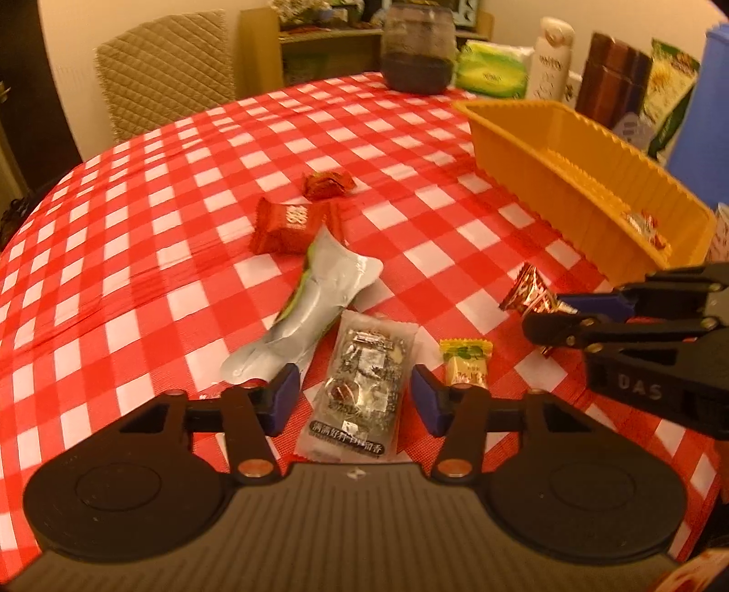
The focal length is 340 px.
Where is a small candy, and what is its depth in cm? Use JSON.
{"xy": [284, 229], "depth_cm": 22.7}
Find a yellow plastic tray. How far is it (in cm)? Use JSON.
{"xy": [530, 155], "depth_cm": 23.2}
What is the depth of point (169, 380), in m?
0.177
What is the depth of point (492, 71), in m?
0.502
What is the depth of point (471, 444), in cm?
6.8
